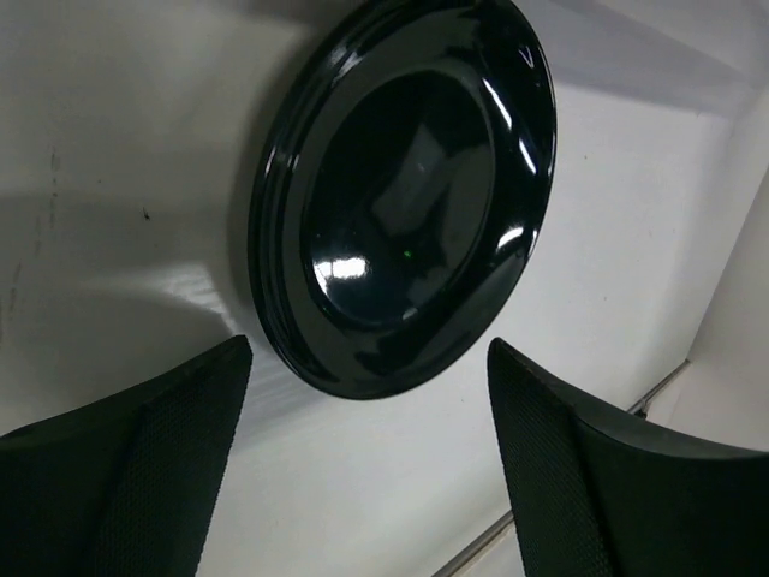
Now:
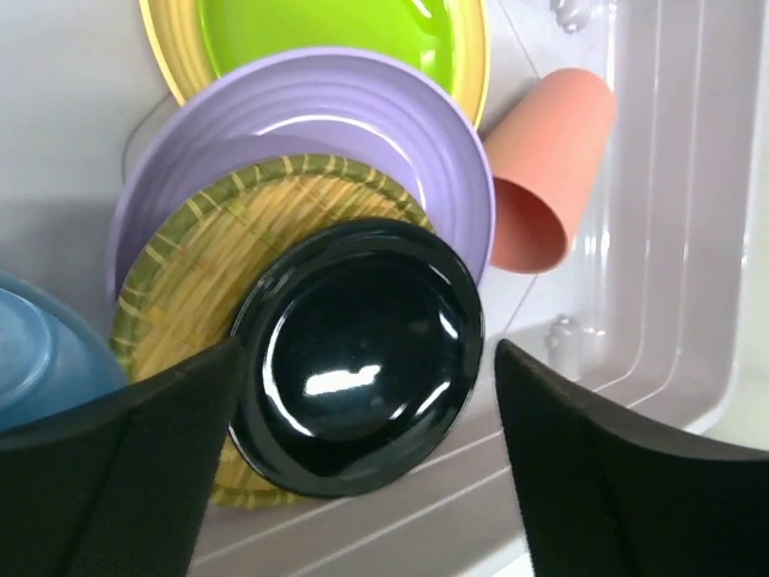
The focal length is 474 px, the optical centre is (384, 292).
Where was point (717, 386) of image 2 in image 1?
out of view
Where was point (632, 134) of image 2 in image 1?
out of view
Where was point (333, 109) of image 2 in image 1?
out of view
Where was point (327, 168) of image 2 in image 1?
out of view
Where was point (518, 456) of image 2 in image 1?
on the gripper
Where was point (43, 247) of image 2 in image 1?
out of view
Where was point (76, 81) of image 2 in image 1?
out of view
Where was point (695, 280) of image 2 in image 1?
out of view
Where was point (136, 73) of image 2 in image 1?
out of view
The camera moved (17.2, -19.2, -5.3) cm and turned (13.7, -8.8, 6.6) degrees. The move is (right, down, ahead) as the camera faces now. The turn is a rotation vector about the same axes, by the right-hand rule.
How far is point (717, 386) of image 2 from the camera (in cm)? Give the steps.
Match in image 1: out of view, so can't triangulate
Depth ≈ 38.0 cm
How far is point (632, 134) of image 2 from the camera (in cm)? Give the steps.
Match in image 1: out of view, so can't triangulate
Depth ≈ 41.1 cm
